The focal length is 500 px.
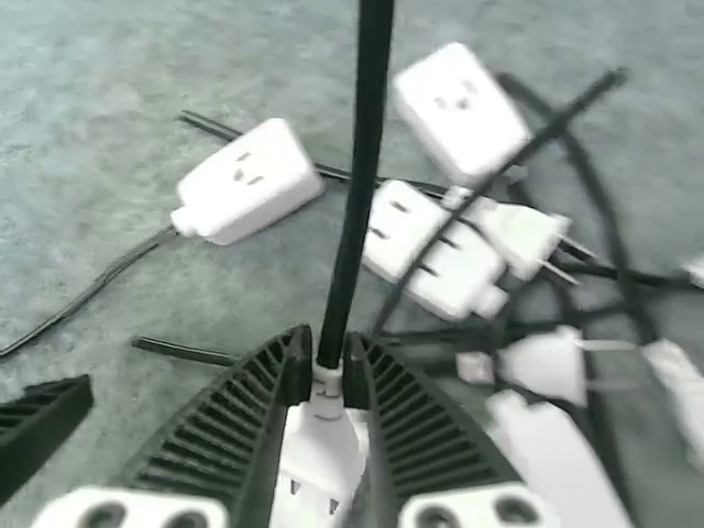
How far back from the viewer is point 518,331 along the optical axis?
0.588ft

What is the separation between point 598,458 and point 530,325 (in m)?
0.047

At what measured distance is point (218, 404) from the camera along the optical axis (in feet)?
0.330

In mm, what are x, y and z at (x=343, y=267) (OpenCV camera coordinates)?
(-1, 2, 121)

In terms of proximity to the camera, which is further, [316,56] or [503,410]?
[316,56]

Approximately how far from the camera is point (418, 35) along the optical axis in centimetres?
23.0

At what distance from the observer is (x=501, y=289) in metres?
0.186

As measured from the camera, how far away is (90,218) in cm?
23.6

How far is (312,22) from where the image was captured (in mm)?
241

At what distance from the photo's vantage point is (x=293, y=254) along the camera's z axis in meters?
0.211

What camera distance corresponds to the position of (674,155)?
193mm

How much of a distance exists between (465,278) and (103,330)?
0.156 metres

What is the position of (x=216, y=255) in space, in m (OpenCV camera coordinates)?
(-0.057, -0.002, 0.217)

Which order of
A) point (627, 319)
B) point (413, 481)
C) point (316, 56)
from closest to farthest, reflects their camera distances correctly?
point (413, 481) < point (627, 319) < point (316, 56)

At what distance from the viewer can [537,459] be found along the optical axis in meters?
0.151

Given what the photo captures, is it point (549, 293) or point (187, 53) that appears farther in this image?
point (187, 53)

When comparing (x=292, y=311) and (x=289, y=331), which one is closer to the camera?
(x=289, y=331)

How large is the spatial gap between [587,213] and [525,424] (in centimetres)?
8.6

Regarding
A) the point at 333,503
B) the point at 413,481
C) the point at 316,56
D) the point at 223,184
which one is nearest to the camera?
the point at 413,481

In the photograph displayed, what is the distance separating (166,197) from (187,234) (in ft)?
0.109

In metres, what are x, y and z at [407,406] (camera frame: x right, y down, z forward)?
(0.012, 0.029, 0.100)

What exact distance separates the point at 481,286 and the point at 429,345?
0.098 feet
